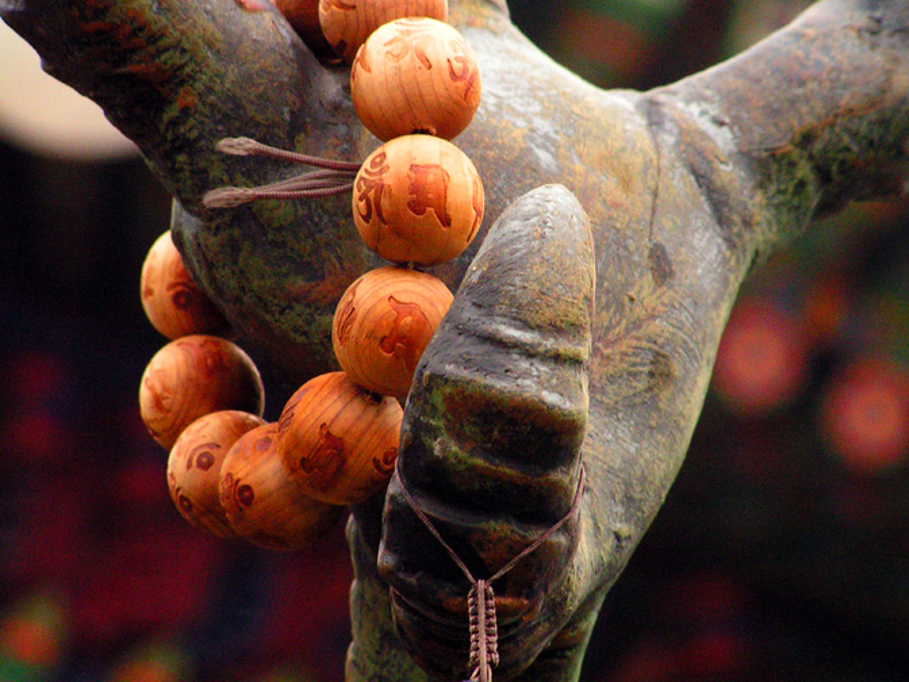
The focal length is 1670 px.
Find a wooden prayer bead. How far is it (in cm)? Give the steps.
Position in the image: (387, 326)
Opposite edges: (359, 383), (415, 271)
Apparent span = √((415 - 359)² + (383 - 271)²) = 125 px
True span ≈ 1.9 cm
Depth = focal length × true span / apparent span = 1670 × 1.9 / 125 = 25.4 cm
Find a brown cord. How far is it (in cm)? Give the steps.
Position in the image: (287, 187)
Opposite edges: (203, 195), (356, 175)
Apparent span = √((356 - 203)² + (195 - 175)²) = 154 px
True span ≈ 2.4 cm
Depth = focal length × true span / apparent span = 1670 × 2.4 / 154 = 26.0 cm
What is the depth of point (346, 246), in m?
0.27
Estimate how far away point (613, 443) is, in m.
0.27
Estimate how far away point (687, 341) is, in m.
0.29
